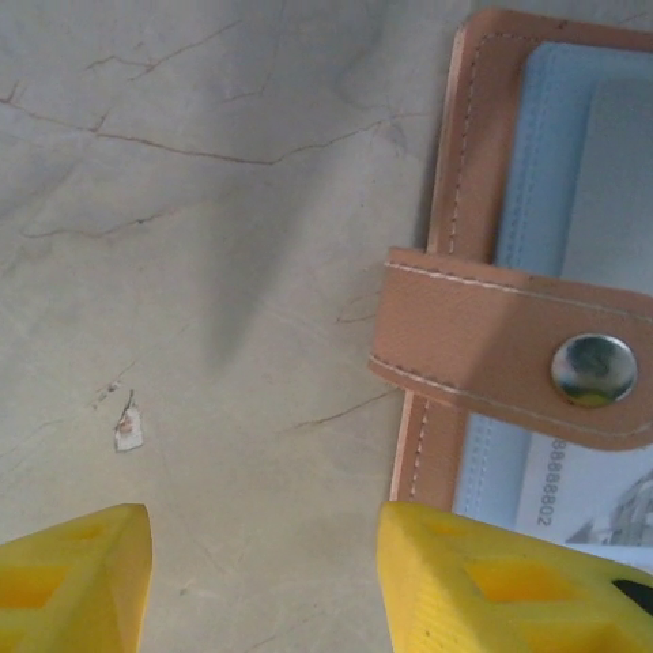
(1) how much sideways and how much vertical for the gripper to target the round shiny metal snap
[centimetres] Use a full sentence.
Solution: To face the round shiny metal snap head-on, the hand should translate 4.3 centimetres to the right and 3.7 centimetres up.
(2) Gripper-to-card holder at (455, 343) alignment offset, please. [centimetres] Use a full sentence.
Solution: Before approaching the card holder at (455, 343), the arm must first move 2.8 centimetres to the right and 3.6 centimetres up.
